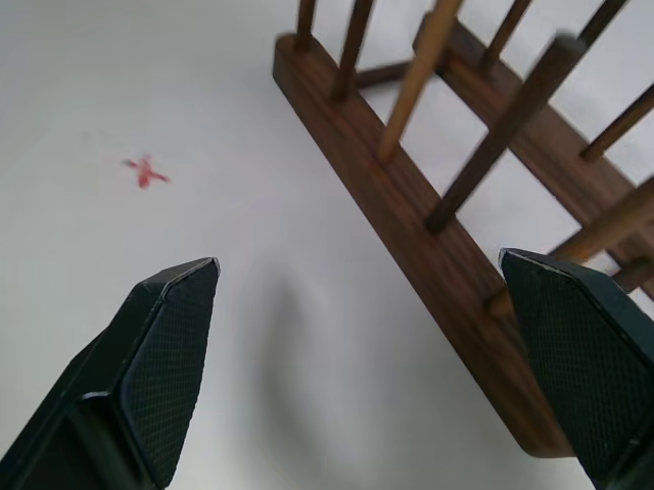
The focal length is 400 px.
- What distance separates the point at (202, 239) from the camera? Answer in a sentence.
- From where the picture was taken, the point at (202, 239) is about 6.2 inches away.
- What's the depth to the point at (347, 338)? Answer in a sentence.
- Along the camera's viewing axis, the point at (347, 338) is 5.8 inches out.
- does the point at (349, 218) exceed 3.4 inches in distance from the camera
Write 1 for yes and 0 for no.
- 1
- Distance of the point at (502, 79) from the lens? Answer in a sentence.
- Along the camera's viewing axis, the point at (502, 79) is 8.7 inches out.
- So how far is the point at (202, 239) from the point at (347, 338)? Reply in plain English.
- Straight-line distance, the point at (202, 239) to the point at (347, 338): 2.7 inches.
- Camera-to-point at (108, 198) range? Answer in a sentence.
- From the viewpoint of this photo, the point at (108, 198) is 6.4 inches away.
- Is it more than 4.9 inches from the camera to the point at (622, 176)? Write 1 for yes and 0 for no.
- 1
- For this image, determine the depth of the point at (235, 369). Answer in a sentence.
- From the lens, the point at (235, 369) is about 5.3 inches away.
